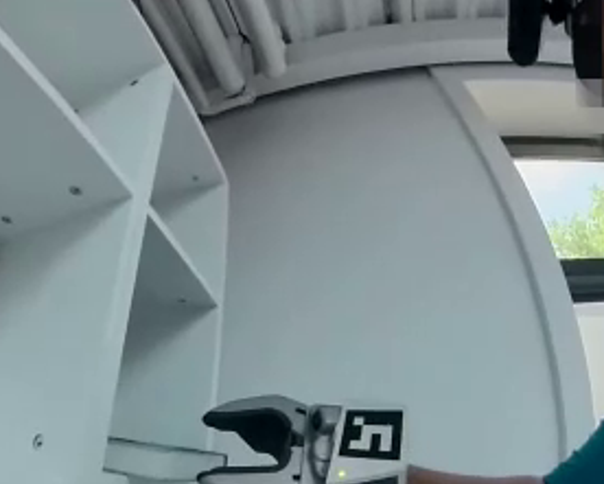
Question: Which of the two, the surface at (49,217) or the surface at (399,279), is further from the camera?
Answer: The surface at (399,279)

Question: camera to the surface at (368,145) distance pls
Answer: About 1319 mm

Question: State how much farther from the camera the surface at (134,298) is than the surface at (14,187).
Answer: About 243 mm

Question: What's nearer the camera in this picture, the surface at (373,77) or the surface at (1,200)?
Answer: The surface at (1,200)

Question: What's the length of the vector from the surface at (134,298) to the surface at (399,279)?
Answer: About 716 mm

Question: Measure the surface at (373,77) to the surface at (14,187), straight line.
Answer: About 1596 mm

